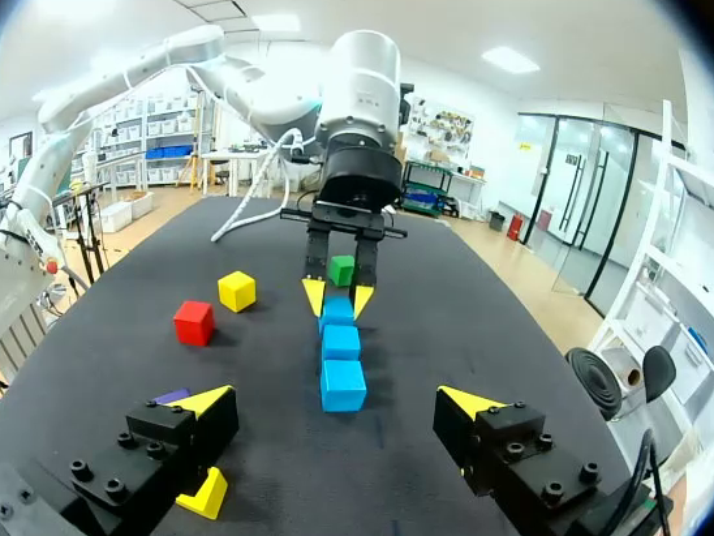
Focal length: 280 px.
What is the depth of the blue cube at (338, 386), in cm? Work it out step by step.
True size ≈ 3.2 cm
Endpoints: (321, 386), (365, 386)
Size in the image = 365 − 321 = 44 px
Depth = focal length × true size ÷ size in the image = 280 × 3.2 ÷ 44 = 20.4 cm
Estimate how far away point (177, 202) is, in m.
2.949
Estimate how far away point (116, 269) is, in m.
0.311
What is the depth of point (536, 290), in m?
2.341
